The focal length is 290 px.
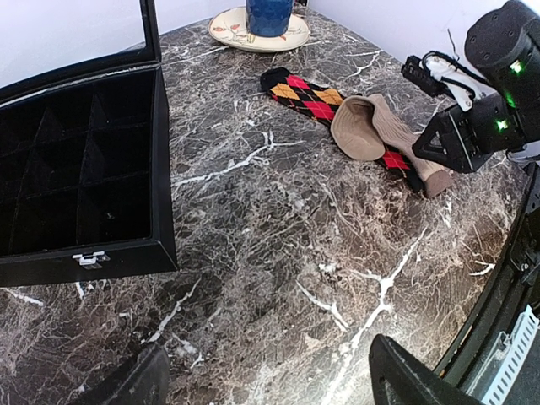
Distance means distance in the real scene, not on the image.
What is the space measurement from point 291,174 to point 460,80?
22.2 cm

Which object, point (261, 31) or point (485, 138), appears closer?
point (485, 138)

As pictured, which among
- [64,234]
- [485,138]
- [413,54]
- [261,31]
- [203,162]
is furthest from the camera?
[413,54]

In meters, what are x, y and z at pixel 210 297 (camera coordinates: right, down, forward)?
(-0.051, 0.091, 0.270)

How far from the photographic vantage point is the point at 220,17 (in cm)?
50.8

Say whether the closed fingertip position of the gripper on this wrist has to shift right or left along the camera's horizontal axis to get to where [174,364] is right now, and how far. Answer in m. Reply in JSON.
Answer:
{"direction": "left", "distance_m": 0.085}

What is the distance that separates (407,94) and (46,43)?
25.45 inches

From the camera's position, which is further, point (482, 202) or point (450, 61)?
point (482, 202)

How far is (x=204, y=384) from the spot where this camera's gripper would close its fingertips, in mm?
187

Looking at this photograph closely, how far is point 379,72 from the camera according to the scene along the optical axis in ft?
1.595

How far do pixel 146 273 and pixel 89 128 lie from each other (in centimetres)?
18.2

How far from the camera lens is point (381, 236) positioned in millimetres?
316

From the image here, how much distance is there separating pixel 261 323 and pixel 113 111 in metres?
0.328

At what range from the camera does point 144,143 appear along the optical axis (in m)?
0.314

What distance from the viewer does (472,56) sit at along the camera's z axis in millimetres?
153

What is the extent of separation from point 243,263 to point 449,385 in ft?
0.809

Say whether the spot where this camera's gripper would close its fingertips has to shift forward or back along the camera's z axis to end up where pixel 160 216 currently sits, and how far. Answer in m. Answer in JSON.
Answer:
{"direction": "forward", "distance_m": 0.145}

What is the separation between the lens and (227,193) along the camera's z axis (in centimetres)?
32.9

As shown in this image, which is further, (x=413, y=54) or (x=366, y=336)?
(x=413, y=54)

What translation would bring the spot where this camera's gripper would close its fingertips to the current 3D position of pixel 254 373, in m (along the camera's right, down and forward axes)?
(-0.010, 0.105, 0.146)

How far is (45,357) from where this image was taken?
0.704 ft

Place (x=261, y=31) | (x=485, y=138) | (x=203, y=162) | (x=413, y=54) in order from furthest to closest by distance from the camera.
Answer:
(x=413, y=54)
(x=261, y=31)
(x=203, y=162)
(x=485, y=138)

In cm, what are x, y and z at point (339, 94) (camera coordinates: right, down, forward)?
(12.0, -17.0, 42.2)

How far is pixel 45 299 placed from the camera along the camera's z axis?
0.803ft

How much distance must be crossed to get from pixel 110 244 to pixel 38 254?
75mm

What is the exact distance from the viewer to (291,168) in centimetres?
35.3

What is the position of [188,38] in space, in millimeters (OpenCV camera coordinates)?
(-147, -326, 496)
